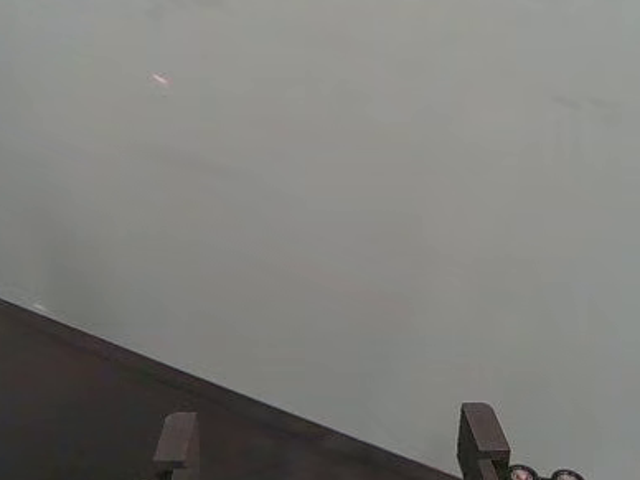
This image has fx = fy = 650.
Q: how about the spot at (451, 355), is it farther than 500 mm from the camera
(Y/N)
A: Y
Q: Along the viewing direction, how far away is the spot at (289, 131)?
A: about 688 mm
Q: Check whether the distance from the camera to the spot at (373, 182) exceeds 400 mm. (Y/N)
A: Y
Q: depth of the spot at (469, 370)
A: about 749 mm
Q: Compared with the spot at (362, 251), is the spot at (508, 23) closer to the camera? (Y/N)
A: Y
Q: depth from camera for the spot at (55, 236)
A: about 825 mm
